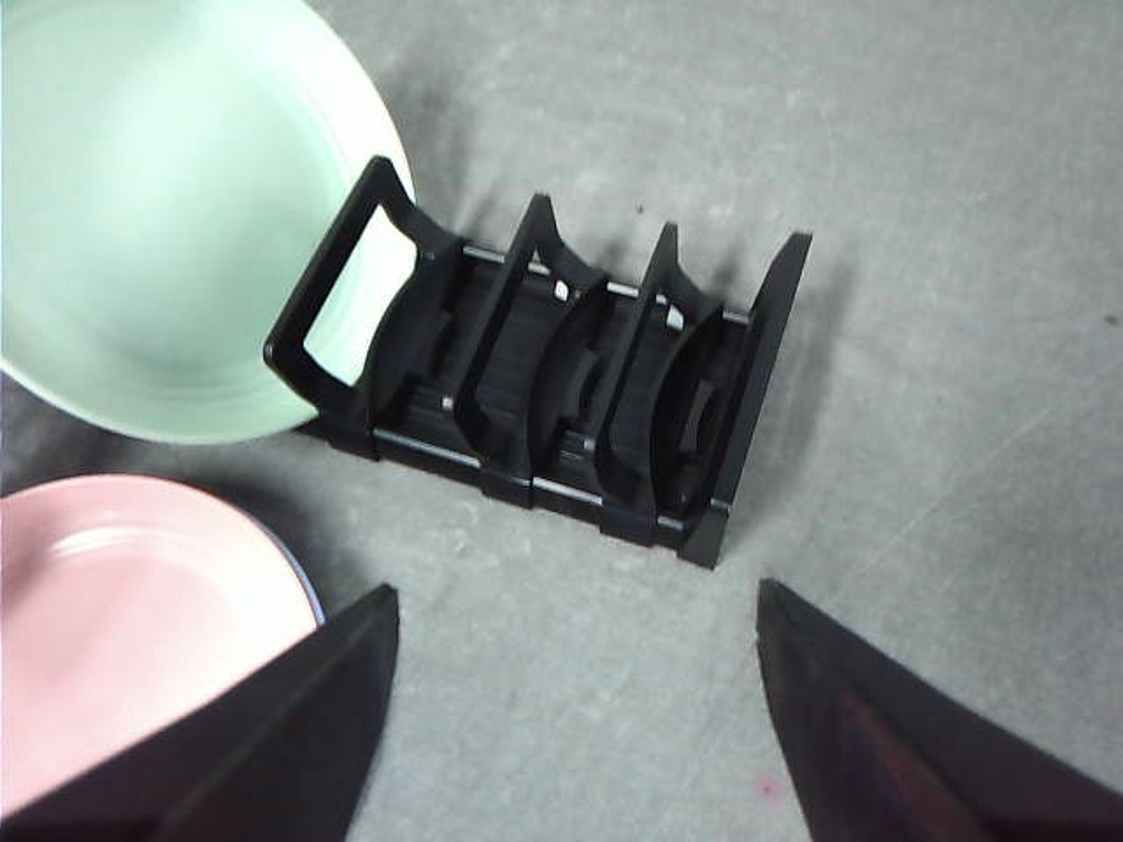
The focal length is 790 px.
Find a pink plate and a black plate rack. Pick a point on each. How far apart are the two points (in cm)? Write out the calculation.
Pink plate: pixel (146, 595), depth ≈ 34.5 cm
Black plate rack: pixel (532, 378), depth ≈ 33.3 cm
Gap in the image plane ≈ 19.3 cm
Depth gap = 34.5 - 33.3 = 1.2 cm
Straight-line distance = sqrt(gap in the image plane^2 + depth gap^2) = sqrt(19.3^2 + 1.2^2) = 19.3 cm
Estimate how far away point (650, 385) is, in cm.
34.5
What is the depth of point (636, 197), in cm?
41.5
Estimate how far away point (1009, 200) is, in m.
0.394
